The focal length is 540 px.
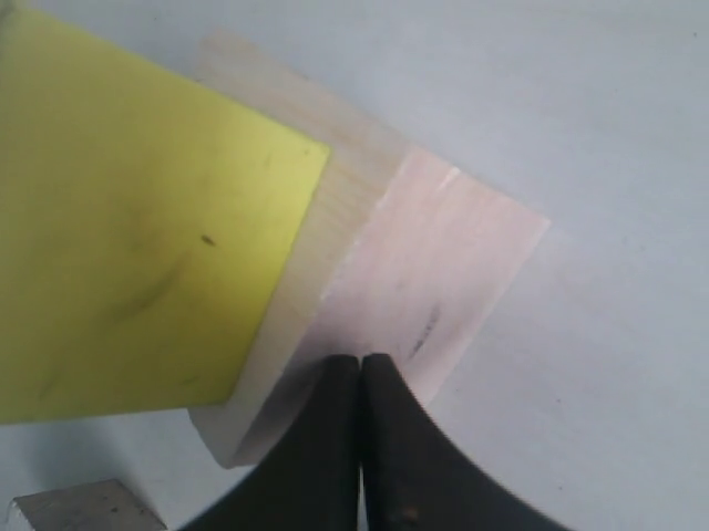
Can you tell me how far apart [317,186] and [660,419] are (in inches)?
4.11

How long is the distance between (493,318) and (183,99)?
0.381 feet

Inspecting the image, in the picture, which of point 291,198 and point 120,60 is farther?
point 291,198

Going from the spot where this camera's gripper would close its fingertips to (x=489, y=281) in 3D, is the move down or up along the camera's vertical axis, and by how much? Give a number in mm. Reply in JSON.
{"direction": "up", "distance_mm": 23}

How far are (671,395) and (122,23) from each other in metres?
0.351

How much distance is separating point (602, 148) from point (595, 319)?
0.048 meters

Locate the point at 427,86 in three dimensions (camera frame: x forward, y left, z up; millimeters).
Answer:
(196, -27, 57)

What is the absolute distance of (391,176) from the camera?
4.03 inches

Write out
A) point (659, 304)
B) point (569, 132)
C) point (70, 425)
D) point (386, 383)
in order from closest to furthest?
point (386, 383) → point (659, 304) → point (569, 132) → point (70, 425)

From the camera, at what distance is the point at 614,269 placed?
150 mm

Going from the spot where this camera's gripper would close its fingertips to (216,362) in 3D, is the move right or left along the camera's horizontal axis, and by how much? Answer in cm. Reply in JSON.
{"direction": "left", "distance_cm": 2.9}

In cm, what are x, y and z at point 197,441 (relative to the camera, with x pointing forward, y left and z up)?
(24.6, 6.9, -8.8)

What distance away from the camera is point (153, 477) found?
10.30 inches

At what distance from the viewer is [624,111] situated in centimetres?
15.4

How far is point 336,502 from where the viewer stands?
0.217ft

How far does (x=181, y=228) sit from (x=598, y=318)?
4.48 inches

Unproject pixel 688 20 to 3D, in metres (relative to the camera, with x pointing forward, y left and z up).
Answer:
(0.147, -0.090, 0.060)

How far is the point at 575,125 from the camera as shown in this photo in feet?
0.531

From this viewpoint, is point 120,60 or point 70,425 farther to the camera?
point 70,425

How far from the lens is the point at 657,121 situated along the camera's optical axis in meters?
0.148

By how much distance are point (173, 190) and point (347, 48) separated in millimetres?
150

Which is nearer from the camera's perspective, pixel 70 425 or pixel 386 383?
pixel 386 383

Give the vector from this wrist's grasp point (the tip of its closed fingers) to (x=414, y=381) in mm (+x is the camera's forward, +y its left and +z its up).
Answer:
(39, -16, -6)

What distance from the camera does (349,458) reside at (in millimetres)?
82

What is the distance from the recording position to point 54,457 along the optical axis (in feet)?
1.052

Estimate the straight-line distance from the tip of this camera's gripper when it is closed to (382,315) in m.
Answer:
0.019

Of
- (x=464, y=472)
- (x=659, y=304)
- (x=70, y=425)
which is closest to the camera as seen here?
(x=464, y=472)
